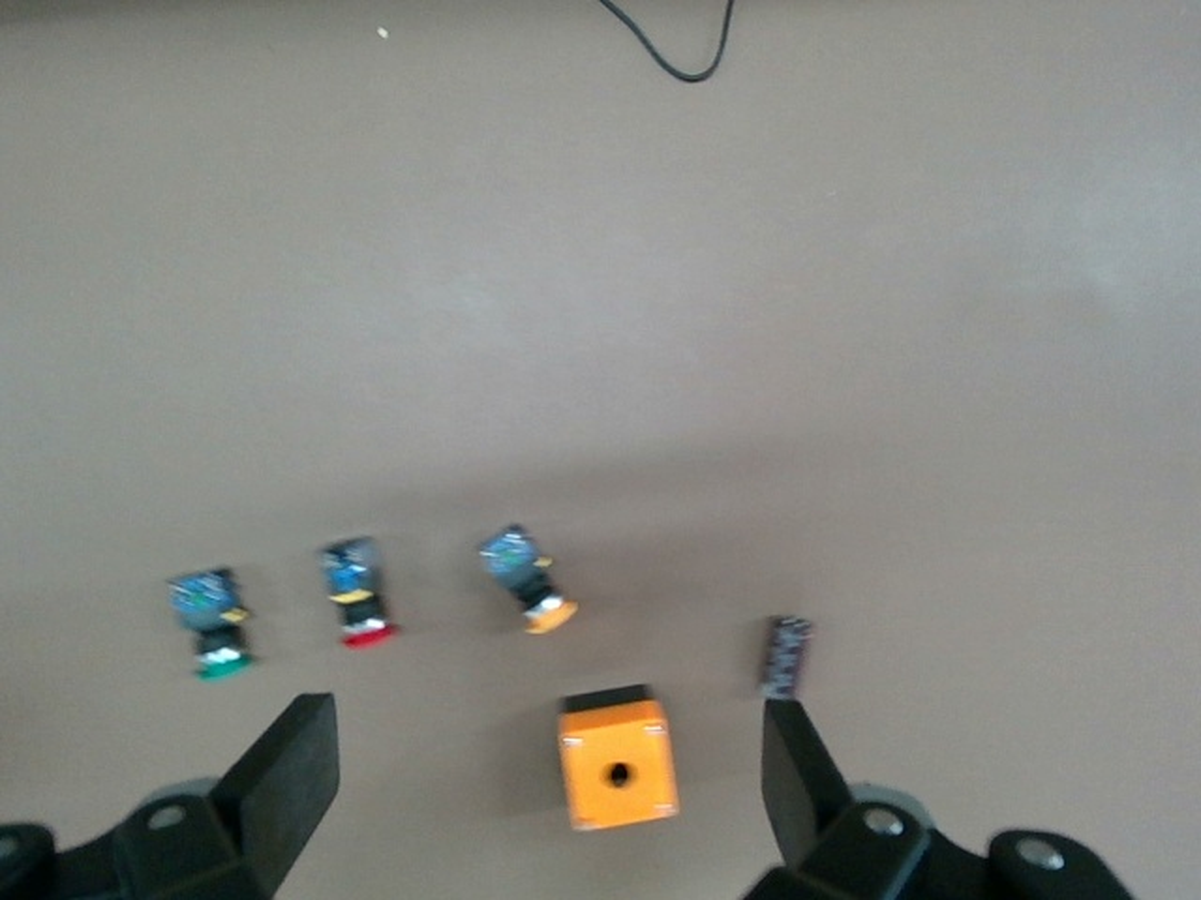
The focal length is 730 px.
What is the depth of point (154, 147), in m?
0.51
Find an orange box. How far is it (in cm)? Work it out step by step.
Position in the image: (614, 739)
Endpoints: (605, 690), (627, 823)
Span in the image = sqrt((627 - 605)^2 + (823 - 690)^2) = 135 px
Physical span: about 9.8 cm
Depth = focal length * physical span / span in the image = 730 * 9.8 / 135 = 53.0 cm
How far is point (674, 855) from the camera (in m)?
0.61
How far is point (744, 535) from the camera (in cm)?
58.3
